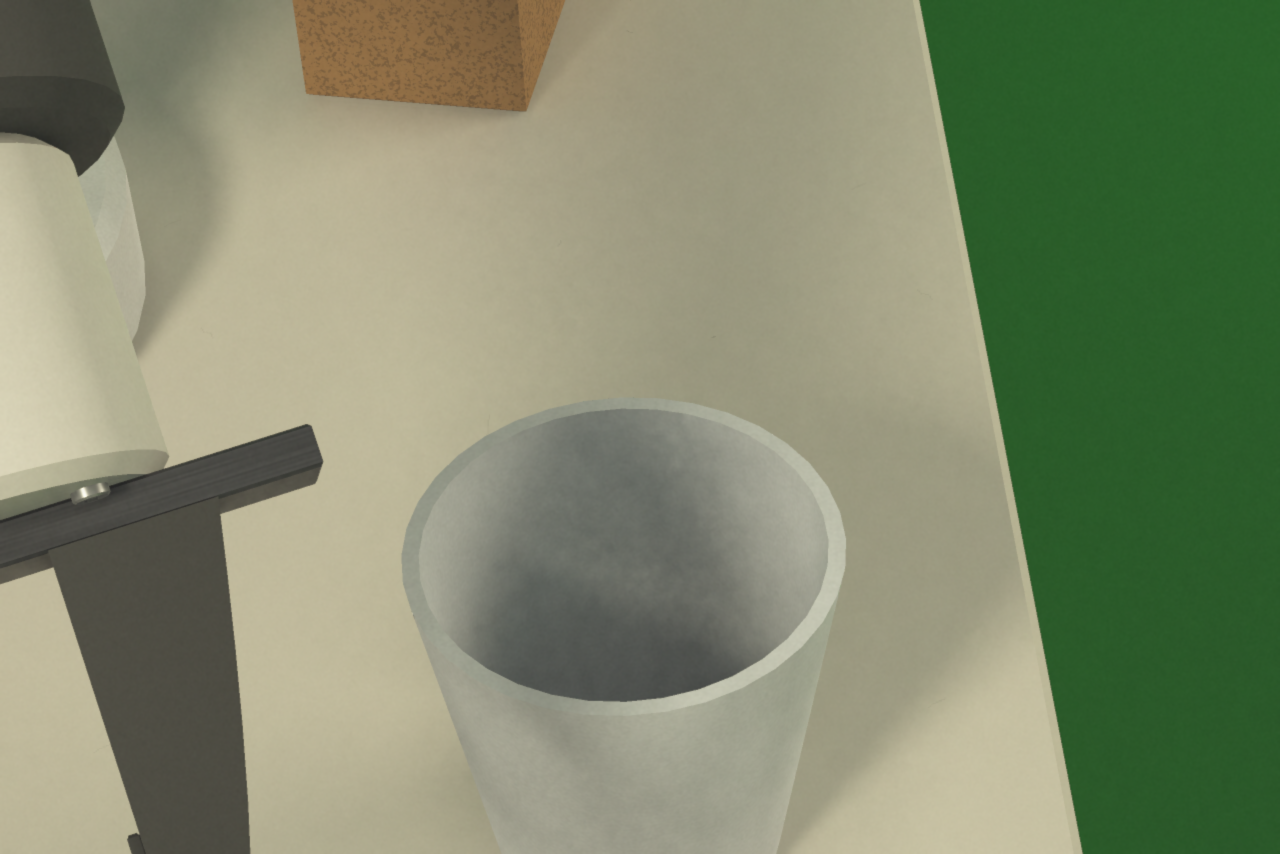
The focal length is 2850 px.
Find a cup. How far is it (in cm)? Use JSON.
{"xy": [627, 610], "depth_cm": 54.1}
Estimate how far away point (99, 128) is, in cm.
38.0
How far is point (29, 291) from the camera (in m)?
0.358
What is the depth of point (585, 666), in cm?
54.6
